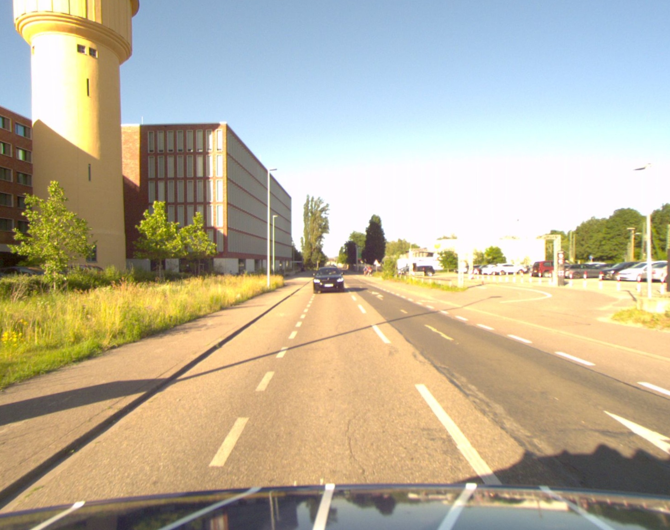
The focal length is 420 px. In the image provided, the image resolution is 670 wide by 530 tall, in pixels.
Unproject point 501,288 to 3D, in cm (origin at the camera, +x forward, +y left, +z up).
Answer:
(2624, -1038, -150)

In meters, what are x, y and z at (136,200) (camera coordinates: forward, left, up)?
(57.36, 27.31, 8.77)

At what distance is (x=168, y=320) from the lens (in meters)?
11.1

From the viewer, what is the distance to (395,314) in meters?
14.0

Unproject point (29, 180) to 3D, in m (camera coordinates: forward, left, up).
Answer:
(52.93, 39.00, 10.67)

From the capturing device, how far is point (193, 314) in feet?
47.4

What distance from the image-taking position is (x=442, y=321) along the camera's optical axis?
12.3m

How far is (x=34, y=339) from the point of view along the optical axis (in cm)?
890

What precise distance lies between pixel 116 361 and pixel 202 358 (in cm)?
150

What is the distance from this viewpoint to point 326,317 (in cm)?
1415

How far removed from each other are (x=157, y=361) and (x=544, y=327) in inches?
380

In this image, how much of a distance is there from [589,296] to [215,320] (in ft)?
54.3

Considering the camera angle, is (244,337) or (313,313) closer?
(244,337)

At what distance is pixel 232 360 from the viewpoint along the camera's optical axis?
7945mm

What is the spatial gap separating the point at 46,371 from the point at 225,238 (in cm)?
5188

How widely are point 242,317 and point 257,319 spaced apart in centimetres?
78

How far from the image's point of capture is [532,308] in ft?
52.8

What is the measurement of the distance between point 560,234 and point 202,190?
44758 mm

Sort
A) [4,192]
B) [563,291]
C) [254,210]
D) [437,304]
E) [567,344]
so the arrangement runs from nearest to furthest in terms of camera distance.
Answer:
[567,344]
[437,304]
[563,291]
[4,192]
[254,210]

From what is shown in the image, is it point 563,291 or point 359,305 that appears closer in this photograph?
point 359,305

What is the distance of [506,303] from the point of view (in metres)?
18.0

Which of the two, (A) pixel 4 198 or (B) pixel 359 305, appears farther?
(A) pixel 4 198

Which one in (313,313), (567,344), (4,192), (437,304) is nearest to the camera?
(567,344)
